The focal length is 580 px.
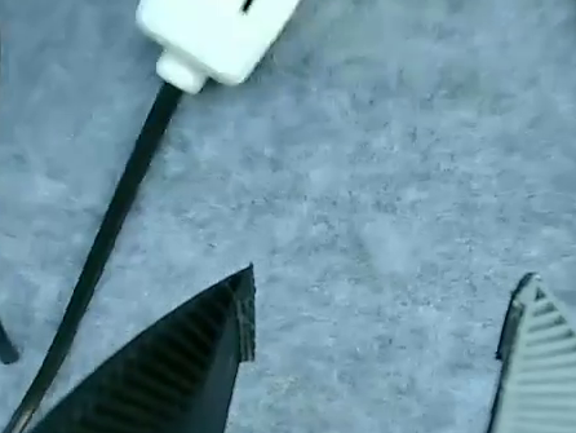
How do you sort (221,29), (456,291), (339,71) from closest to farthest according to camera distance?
(221,29) < (339,71) < (456,291)

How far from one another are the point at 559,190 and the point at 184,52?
103 millimetres

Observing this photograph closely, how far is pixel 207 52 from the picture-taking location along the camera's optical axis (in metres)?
0.13

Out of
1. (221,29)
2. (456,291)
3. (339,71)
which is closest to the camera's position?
(221,29)

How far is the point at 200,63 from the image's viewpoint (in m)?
0.13

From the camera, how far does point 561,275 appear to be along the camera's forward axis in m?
0.17

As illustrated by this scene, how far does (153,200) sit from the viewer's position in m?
0.16

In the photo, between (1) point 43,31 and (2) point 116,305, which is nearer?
(1) point 43,31

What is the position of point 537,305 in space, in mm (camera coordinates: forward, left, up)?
(112, -47, -17)

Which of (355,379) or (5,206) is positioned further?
(355,379)

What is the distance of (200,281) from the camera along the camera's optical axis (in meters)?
0.17

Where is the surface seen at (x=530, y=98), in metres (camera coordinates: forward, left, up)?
(0.146, -0.060, 0.029)

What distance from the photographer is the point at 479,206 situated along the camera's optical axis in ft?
0.52

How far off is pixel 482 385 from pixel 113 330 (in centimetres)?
11.3

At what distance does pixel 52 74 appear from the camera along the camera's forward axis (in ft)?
0.47

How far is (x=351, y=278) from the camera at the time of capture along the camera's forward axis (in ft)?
0.55

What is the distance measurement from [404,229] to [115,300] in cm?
8.6

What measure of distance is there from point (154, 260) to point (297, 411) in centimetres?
6.7

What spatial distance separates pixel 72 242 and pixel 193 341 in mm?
73

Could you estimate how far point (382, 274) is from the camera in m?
0.17

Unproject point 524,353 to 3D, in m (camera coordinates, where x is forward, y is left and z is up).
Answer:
(0.100, -0.040, -0.023)

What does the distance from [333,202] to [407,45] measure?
0.145ft
